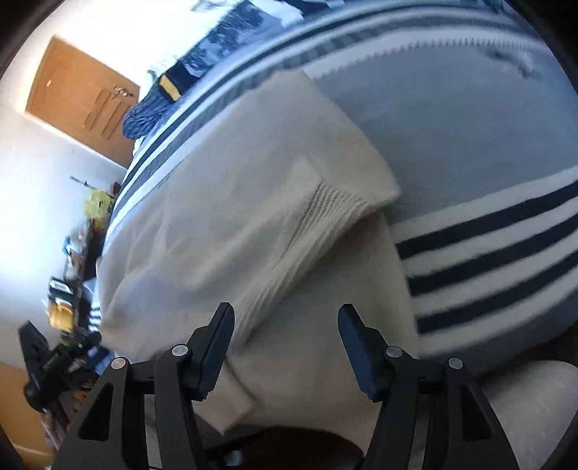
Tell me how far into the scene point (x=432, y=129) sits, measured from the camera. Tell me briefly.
About 0.133 meters from the camera.
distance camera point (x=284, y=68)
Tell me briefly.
Close to 0.291 meters.
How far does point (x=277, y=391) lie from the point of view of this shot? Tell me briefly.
Close to 0.130 meters.
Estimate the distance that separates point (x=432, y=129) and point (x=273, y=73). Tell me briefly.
0.307 meters or so.
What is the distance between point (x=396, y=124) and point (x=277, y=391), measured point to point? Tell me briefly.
Close to 0.229 meters.
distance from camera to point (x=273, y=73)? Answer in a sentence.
It's roughly 0.302 meters from the lens.
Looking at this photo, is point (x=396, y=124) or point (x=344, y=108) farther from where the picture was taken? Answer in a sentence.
I'd go with point (x=344, y=108).
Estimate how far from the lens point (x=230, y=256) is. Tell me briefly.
0.169 meters, roughly.
